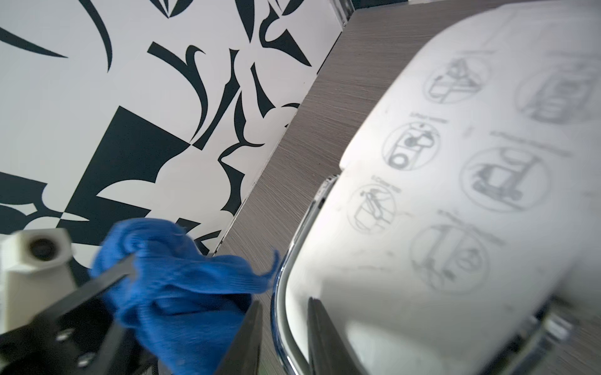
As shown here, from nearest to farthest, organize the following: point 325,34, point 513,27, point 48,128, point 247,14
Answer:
point 513,27, point 48,128, point 247,14, point 325,34

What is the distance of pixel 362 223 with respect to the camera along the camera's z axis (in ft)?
0.339

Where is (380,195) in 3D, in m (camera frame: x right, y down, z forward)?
(0.044, 0.003, 0.102)

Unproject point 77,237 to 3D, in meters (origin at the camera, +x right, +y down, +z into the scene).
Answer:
(-0.418, 0.088, 0.416)

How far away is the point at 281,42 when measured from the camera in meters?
0.489

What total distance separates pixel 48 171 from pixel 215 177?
284 millimetres

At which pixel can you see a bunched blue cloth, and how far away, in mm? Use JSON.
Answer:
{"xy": [182, 286], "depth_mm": 135}

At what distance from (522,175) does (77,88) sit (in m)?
0.511

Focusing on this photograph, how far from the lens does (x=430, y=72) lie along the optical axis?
10.3 cm

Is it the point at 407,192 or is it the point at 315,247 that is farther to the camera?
the point at 315,247

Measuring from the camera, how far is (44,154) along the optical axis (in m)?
0.340

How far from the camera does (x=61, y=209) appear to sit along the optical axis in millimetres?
382

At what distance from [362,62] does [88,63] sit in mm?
486

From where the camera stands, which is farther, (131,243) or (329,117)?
(329,117)

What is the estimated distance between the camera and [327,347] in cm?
6.5

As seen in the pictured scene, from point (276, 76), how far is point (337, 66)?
0.486 feet

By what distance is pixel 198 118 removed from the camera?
45.7cm

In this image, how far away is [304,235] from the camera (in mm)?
122
